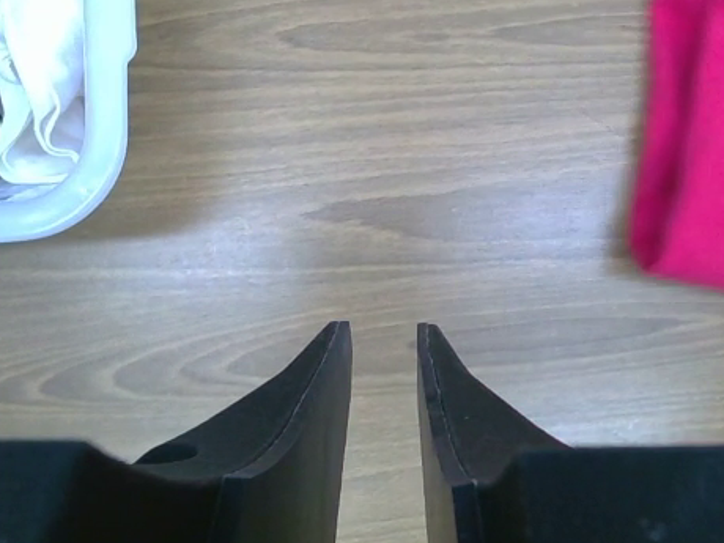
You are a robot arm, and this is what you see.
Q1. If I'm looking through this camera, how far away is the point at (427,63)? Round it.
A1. 0.33 m.

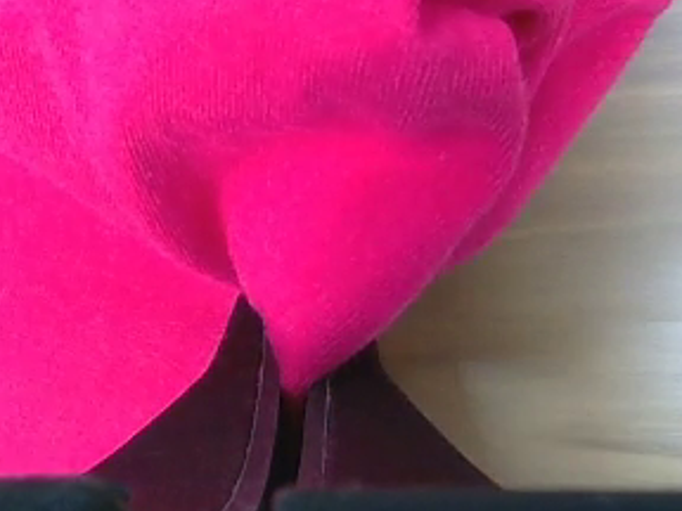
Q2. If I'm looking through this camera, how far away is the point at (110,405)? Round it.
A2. 0.17 m.

